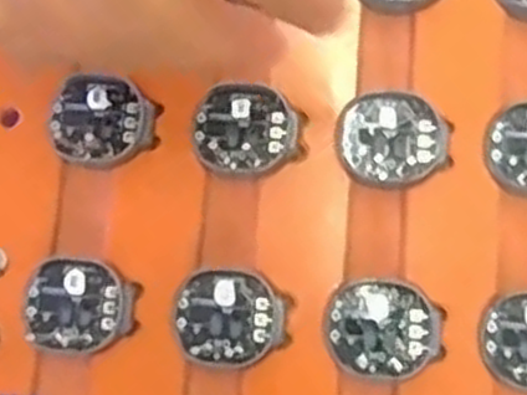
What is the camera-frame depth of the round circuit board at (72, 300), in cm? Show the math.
Opposite edges: (22, 307), (133, 307)
Physical size across the view ≈ 2.9 cm
Size in pixels = 133 - 22 = 111 px
Focal length ≈ 930 px
Distance = focal length · physical size / size in pixels = 930 · 2.9 / 111 = 24.3 cm
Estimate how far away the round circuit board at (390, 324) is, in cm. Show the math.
Opposite edges: (324, 328), (443, 328)
Physical size across the view ≈ 3.1 cm
Size in pixels = 443 - 324 = 119 px
Distance = focal length · physical size / size in pixels = 930 · 3.1 / 119 = 24.2 cm
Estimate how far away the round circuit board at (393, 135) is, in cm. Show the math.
Opposite edges: (336, 138), (451, 138)
Physical size across the view ≈ 3.1 cm
Size in pixels = 451 - 336 = 115 px
Distance = focal length · physical size / size in pixels = 930 · 3.1 / 115 = 25.1 cm
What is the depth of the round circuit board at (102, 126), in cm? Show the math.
Opposite edges: (48, 122), (156, 122)
Physical size across the view ≈ 3.0 cm
Size in pixels = 156 - 48 = 108 px
Distance = focal length · physical size / size in pixels = 930 · 3.0 / 108 = 25.8 cm
